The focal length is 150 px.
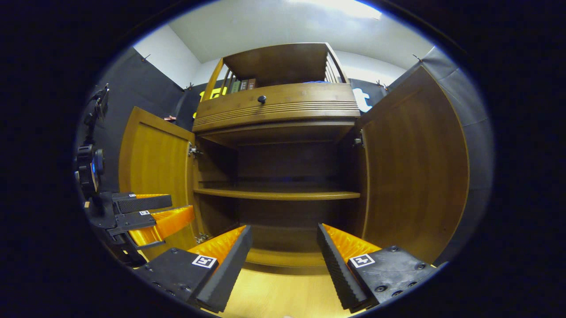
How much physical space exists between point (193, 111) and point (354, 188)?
125.0 cm

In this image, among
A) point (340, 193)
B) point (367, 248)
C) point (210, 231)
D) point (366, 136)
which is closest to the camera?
point (367, 248)

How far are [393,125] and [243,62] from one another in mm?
864

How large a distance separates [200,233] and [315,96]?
0.689 m

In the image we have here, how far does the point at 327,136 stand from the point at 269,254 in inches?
21.89

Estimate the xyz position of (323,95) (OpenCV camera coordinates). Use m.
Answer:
(0.120, -0.231, 0.375)

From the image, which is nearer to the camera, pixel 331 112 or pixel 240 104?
pixel 331 112

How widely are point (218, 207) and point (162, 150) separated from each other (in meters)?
0.405

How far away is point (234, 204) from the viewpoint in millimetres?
738

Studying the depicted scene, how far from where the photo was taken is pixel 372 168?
0.282m

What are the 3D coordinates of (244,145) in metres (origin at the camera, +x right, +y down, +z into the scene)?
(-0.217, -0.107, 0.759)

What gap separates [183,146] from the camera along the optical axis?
387 mm

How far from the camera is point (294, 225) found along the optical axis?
693 millimetres

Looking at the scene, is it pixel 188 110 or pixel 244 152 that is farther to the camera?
pixel 188 110

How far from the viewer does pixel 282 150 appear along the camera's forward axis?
76.1cm

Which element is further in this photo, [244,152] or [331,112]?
[244,152]

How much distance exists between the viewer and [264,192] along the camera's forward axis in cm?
41.1

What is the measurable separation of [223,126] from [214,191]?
0.241 m

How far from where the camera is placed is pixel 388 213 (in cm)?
20.1

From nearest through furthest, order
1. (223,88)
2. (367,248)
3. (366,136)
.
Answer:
(367,248) → (366,136) → (223,88)

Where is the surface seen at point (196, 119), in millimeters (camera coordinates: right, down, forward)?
(-330, -187, 441)

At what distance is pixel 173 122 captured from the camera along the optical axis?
0.872 metres

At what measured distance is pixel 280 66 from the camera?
2.244 feet
